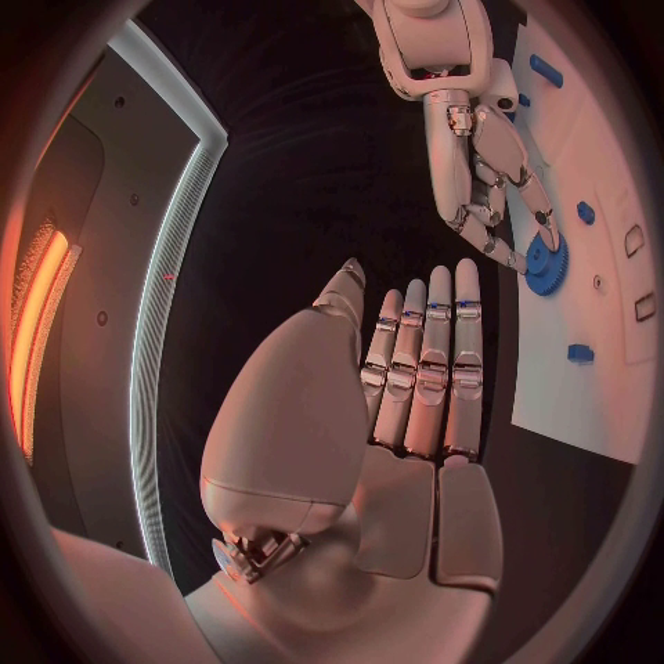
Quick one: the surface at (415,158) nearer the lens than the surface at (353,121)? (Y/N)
Y
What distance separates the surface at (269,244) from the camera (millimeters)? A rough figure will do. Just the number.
784
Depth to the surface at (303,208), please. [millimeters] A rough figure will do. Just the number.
761
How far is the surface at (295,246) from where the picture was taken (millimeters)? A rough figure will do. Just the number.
737
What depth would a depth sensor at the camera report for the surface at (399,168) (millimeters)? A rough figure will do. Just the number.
661
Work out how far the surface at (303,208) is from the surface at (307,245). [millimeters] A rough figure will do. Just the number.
168
